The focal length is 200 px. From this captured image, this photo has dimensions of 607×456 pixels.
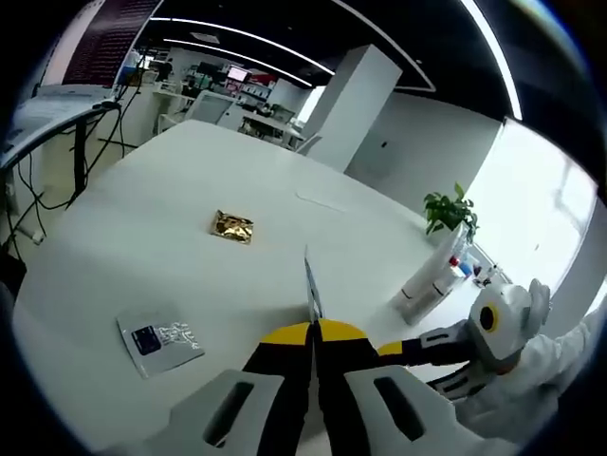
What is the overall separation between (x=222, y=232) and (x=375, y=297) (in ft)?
0.874

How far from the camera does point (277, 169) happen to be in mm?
636

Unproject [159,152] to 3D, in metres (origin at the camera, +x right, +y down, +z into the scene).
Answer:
(-0.356, -0.181, 0.363)

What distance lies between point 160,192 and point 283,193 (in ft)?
0.964

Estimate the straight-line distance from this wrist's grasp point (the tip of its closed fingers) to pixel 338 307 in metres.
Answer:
0.154

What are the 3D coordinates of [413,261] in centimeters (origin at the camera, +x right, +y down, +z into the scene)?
(32.5, 10.5, 55.1)

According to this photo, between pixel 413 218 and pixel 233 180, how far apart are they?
122.9 centimetres

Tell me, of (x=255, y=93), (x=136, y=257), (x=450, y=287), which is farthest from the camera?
(x=255, y=93)

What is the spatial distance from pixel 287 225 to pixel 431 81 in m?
3.617

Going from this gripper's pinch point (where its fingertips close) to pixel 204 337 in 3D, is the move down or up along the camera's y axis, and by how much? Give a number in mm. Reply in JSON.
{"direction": "down", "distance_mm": 49}

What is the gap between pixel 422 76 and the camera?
211.7cm

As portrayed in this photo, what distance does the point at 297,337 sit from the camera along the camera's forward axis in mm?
84

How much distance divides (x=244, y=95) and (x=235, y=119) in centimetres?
415.6

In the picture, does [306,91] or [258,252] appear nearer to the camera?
[258,252]

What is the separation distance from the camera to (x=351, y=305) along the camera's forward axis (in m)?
0.275

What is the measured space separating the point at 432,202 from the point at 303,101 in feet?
19.221

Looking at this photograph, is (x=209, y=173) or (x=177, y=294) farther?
(x=209, y=173)

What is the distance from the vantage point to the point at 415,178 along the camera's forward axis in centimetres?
266.0

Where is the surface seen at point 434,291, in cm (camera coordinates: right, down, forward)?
(20.3, 10.1, 26.1)

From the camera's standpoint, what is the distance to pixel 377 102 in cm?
257.0

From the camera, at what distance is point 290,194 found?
1.682 ft

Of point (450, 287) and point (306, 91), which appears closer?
point (450, 287)

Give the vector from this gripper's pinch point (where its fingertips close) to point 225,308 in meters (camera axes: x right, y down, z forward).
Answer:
(-0.081, 0.032, 0.057)

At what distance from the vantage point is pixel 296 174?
0.685m

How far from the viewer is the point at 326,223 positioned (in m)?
0.467

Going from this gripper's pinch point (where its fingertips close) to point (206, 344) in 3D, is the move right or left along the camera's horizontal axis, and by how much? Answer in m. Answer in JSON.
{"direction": "left", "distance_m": 0.087}

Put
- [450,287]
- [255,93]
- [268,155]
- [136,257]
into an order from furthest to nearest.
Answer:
[255,93] > [268,155] > [450,287] > [136,257]
